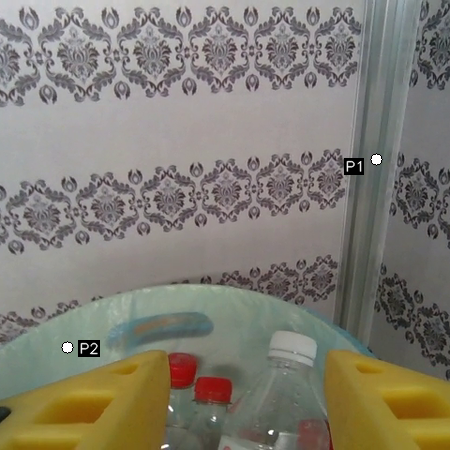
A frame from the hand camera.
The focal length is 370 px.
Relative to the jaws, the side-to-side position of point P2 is 5.2 inches to the left.
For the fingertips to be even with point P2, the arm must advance 5.5 inches.
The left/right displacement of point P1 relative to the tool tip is 5.6 inches to the right.
